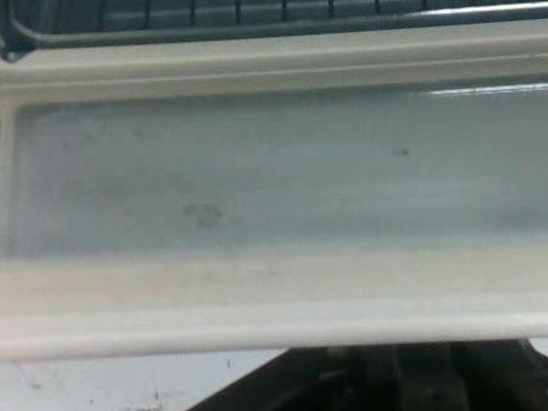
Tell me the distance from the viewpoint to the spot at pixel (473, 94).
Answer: 0.381 meters
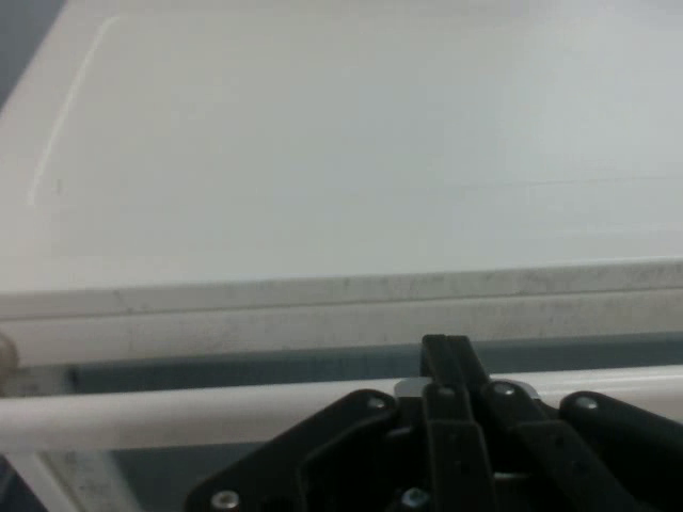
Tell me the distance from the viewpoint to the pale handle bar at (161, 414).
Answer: 0.260 meters
